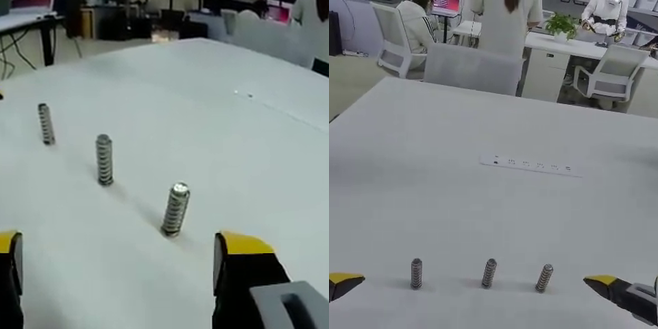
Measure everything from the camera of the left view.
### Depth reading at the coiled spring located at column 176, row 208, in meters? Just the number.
0.186

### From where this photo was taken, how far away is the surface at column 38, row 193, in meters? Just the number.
0.223

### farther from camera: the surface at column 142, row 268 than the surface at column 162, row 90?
No

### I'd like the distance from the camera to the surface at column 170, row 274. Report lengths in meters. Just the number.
0.178

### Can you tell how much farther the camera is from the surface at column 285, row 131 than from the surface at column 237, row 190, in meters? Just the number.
0.122

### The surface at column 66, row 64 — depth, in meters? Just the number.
0.605

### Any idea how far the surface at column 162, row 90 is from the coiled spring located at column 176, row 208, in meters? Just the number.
0.340

